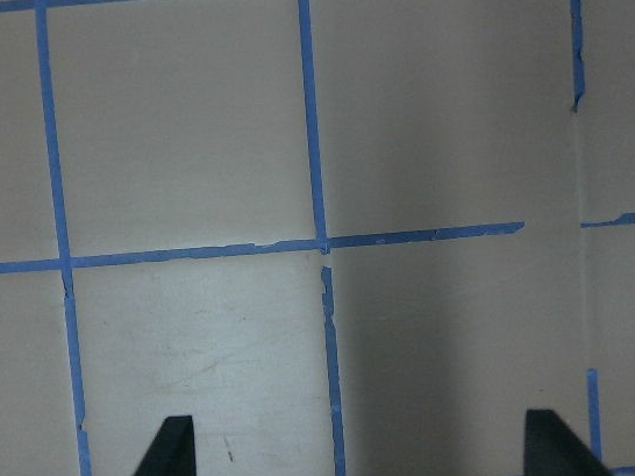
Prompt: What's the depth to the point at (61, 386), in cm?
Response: 50.8 centimetres

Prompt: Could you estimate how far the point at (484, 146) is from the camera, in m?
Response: 0.486 metres

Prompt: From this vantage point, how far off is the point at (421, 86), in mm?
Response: 482 millimetres

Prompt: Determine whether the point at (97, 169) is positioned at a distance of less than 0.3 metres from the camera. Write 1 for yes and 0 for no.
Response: 0

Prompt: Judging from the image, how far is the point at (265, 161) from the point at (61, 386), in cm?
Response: 28.3 centimetres

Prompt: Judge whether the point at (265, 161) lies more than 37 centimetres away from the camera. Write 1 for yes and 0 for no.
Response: 1

